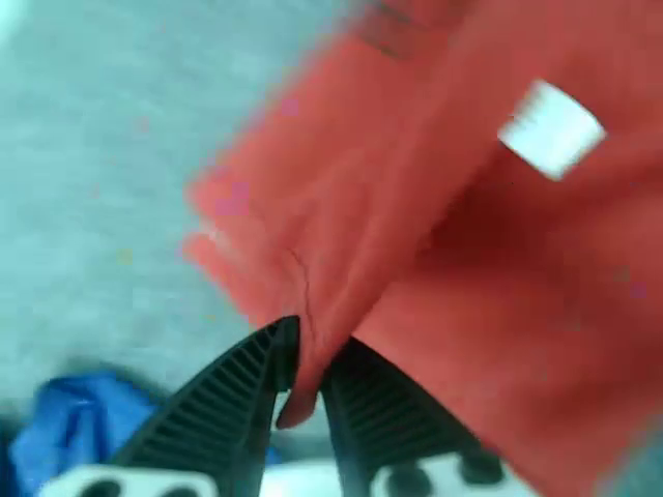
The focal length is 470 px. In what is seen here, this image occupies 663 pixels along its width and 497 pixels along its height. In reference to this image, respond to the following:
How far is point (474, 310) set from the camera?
16.3cm

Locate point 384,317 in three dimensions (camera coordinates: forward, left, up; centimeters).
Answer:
(17.1, -2.0, -2.5)

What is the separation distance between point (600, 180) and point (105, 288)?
210mm

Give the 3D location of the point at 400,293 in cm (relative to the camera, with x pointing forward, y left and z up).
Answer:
(16.9, -2.5, -1.6)

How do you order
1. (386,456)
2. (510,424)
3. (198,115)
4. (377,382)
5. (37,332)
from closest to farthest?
1. (386,456)
2. (377,382)
3. (510,424)
4. (198,115)
5. (37,332)

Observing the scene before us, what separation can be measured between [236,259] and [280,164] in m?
0.042

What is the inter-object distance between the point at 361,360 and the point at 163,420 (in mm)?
47

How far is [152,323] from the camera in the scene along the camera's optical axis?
21.2cm

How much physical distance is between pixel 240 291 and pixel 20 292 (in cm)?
13.3

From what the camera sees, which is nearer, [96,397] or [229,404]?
[229,404]

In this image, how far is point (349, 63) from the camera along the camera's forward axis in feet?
0.574

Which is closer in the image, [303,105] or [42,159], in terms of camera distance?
[303,105]

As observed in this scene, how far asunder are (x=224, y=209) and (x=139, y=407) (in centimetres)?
9.2

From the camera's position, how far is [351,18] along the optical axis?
7.17 inches

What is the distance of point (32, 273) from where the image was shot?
236 millimetres

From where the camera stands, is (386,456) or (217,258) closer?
(386,456)

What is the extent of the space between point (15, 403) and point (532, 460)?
0.245m

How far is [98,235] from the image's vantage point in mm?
223

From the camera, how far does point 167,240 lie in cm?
21.0

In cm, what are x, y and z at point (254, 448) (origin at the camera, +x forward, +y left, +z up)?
(9.2, 1.5, -3.9)

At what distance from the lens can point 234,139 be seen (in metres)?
0.196

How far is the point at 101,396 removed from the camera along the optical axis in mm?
206

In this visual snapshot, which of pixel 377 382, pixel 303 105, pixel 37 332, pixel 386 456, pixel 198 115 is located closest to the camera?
pixel 386 456
